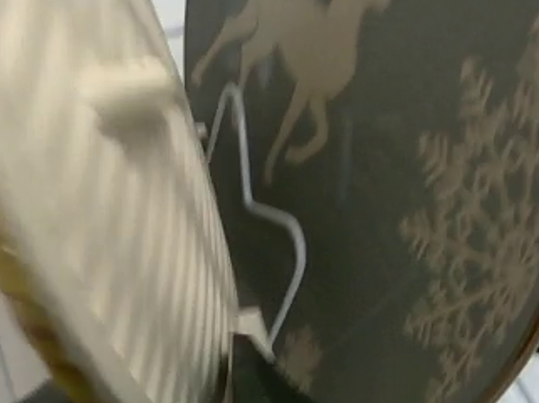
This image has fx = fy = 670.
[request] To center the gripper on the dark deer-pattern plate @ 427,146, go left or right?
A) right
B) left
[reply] A) right
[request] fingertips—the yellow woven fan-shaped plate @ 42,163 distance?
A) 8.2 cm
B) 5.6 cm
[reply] A) 8.2 cm
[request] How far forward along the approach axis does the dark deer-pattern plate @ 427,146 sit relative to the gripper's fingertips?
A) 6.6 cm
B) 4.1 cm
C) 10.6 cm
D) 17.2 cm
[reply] B) 4.1 cm
